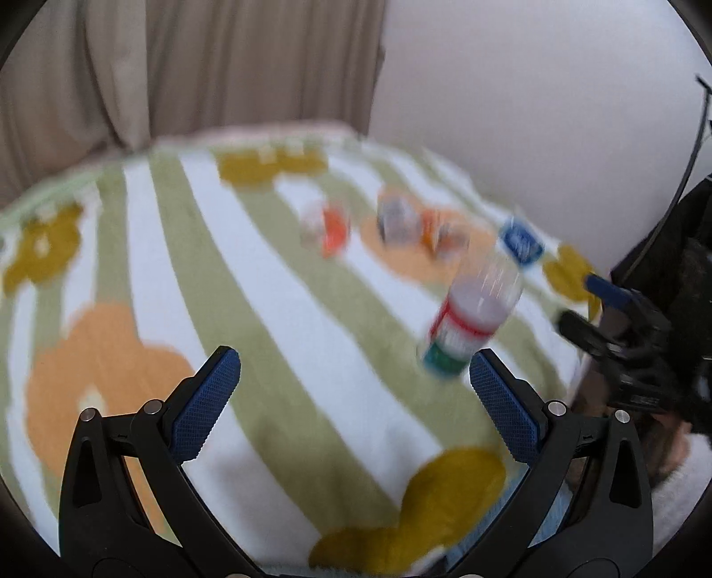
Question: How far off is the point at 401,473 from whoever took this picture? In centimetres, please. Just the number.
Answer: 18.2

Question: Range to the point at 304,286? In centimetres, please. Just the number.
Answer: 29.4

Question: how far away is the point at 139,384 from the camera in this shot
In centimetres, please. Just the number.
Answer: 17.1

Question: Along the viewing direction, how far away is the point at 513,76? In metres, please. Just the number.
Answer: 0.559

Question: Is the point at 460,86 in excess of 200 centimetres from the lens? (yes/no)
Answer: No

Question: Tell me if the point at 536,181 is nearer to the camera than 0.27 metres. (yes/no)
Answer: No

